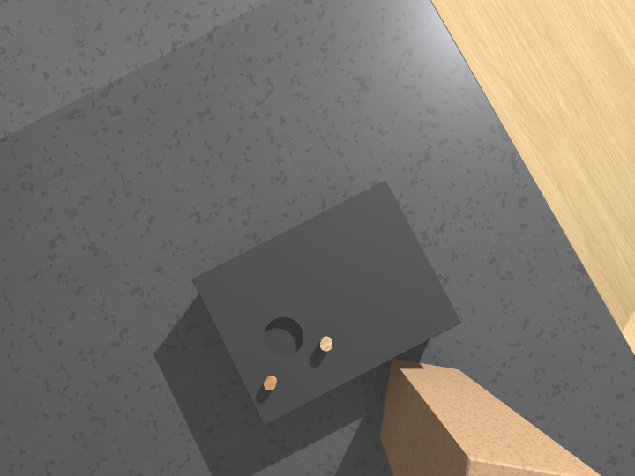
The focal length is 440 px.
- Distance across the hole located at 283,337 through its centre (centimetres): 2.8
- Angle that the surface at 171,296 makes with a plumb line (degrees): 90
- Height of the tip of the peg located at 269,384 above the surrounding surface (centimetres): 0.9
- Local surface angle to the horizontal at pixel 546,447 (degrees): 90
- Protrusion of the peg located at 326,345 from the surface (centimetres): 1.0
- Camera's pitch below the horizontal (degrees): 86
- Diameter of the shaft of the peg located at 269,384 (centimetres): 0.8
